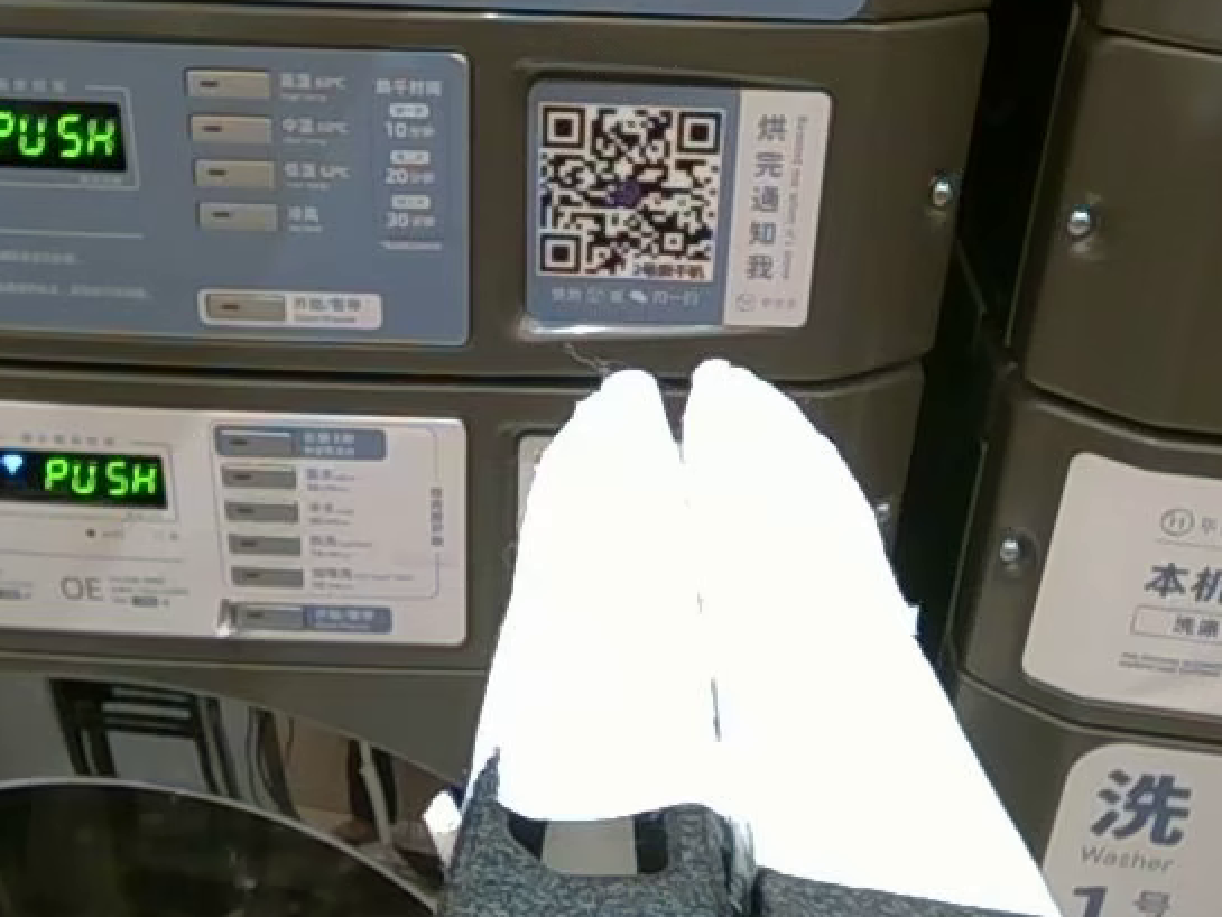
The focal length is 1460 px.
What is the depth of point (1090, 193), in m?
0.491
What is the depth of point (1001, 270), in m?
0.572
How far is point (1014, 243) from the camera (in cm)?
56.1
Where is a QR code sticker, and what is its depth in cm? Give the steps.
Pixel: (626, 178)
Edges: (536, 185), (720, 197)
Size in the image = sqrt((720 - 536)^2 + (197 - 185)^2) = 184 px
Actual size: about 6.2 cm
Distance from the camera = focal length * actual size / size in the image = 1460 * 6.2 / 184 = 49.2 cm
